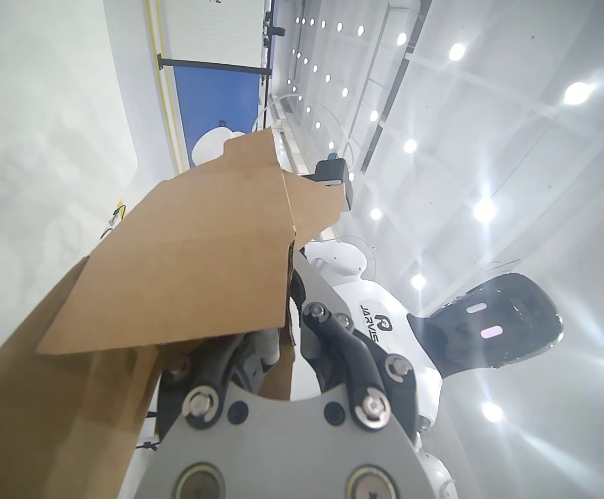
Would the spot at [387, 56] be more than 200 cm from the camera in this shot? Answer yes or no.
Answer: Yes.
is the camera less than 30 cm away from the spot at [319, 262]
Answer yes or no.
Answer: No.
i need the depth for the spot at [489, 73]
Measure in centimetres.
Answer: Approx. 317.4 cm.
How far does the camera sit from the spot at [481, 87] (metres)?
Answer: Approx. 3.347 m.
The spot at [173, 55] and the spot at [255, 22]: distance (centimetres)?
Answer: Approx. 92.4 cm.
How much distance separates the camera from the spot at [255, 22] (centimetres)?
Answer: Approx. 210.5 cm.
